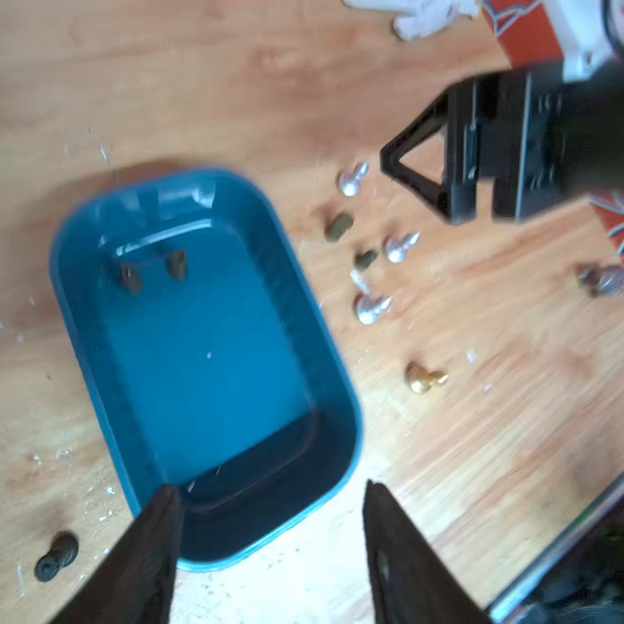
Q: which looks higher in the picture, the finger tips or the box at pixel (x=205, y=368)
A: The box at pixel (x=205, y=368)
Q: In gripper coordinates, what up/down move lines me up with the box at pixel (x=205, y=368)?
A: Down by 3.6 inches
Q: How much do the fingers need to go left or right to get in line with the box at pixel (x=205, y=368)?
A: Left by 2.0 inches
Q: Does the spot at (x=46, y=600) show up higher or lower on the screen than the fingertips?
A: Lower
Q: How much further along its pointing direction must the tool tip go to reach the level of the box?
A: Roughly 7.0 inches
